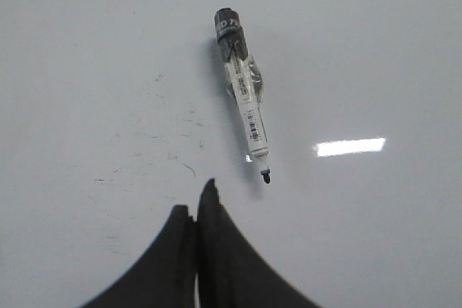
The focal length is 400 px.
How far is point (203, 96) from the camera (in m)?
0.334
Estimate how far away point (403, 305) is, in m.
0.308
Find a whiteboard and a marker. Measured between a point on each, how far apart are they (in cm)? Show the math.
Whiteboard: at (35, 62), depth ~ 34.7 cm
Marker: at (243, 93), depth ~ 30.7 cm
Gap in the image plane ~ 17.7 cm
Depth gap = 34.7 - 30.7 = 4.0 cm
Straight-line distance = sqrt(gap in the image plane**2 + depth gap**2) = sqrt(17.7**2 + 4.0**2) = 18.1 cm
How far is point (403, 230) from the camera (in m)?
0.314
